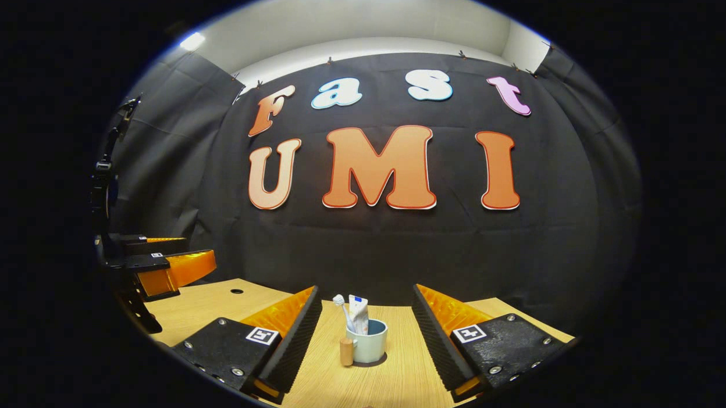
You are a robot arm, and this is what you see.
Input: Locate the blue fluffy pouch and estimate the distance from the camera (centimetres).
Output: not in frame
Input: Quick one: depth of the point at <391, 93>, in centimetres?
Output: 61.1
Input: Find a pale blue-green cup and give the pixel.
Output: <370, 341>
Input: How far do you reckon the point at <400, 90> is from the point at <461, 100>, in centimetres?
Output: 24.4
